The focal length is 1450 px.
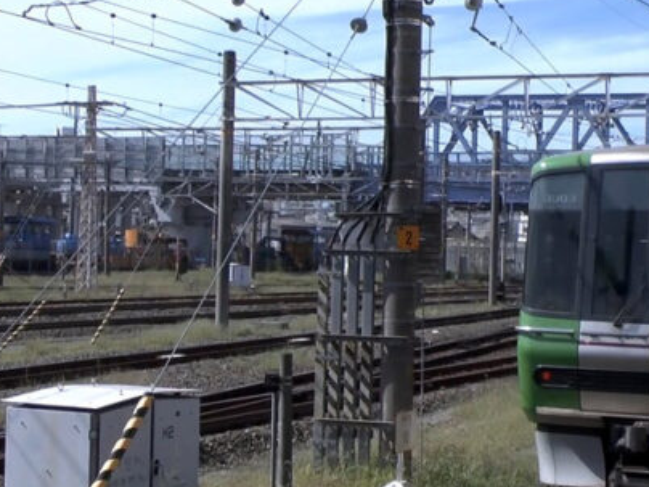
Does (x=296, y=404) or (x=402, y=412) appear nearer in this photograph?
(x=402, y=412)

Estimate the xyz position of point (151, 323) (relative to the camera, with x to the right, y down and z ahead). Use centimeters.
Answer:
(-392, 182, 3288)

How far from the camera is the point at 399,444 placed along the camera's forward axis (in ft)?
39.8

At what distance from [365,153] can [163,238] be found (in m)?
11.1

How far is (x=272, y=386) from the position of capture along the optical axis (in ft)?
37.1

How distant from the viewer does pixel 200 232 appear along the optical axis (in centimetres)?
6574

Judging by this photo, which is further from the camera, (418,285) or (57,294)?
(57,294)

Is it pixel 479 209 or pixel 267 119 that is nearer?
pixel 267 119

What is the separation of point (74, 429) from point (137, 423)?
46 centimetres

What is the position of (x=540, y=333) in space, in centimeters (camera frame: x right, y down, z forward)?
(171, 71, 1146)

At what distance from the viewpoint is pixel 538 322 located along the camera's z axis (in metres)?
11.5

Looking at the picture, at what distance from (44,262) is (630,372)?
2551 inches

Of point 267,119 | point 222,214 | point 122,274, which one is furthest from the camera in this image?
point 122,274

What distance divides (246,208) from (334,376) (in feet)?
163

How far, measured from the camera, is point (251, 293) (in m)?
48.7

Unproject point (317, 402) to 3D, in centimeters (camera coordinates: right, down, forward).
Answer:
(-7, 147, 1335)

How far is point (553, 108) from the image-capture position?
57.4 metres

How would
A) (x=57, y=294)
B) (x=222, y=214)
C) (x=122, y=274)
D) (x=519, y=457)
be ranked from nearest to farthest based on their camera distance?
1. (x=519, y=457)
2. (x=222, y=214)
3. (x=57, y=294)
4. (x=122, y=274)

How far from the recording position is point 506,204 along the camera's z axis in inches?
2399

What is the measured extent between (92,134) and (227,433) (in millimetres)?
22883

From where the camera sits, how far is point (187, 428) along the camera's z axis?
390 inches

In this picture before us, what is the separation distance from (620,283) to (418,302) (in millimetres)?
2336

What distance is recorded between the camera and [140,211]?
69545 millimetres
